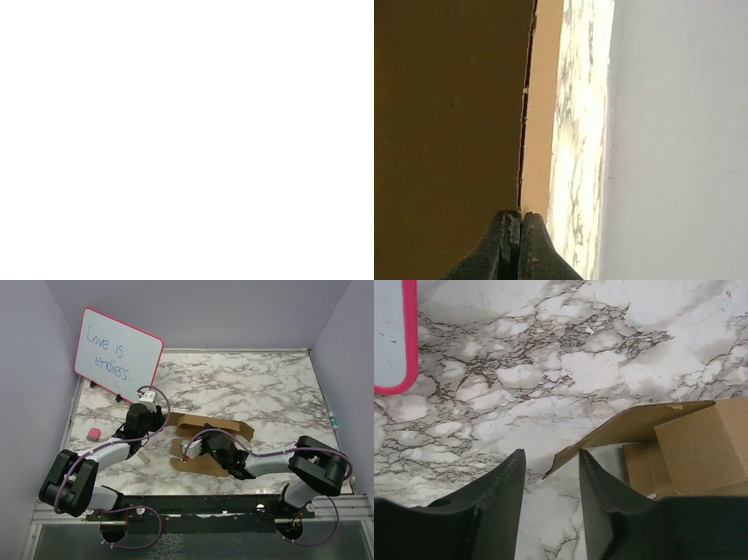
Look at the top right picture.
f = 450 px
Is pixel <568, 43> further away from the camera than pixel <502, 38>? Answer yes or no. Yes.
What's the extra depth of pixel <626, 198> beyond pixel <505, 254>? 22.7 in.
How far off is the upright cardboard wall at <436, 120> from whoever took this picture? 7.7 in.
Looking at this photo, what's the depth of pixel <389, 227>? 8.2 in.
